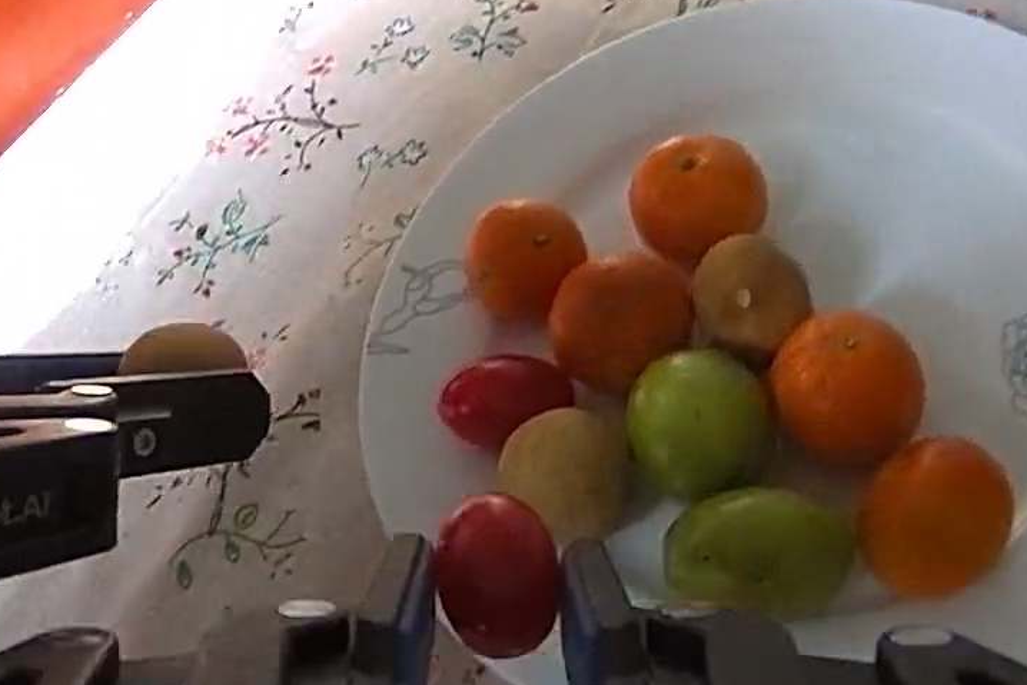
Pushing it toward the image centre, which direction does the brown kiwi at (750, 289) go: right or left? Left
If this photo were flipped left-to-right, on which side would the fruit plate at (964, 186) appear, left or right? Left
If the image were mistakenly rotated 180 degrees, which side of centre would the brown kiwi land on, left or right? Left
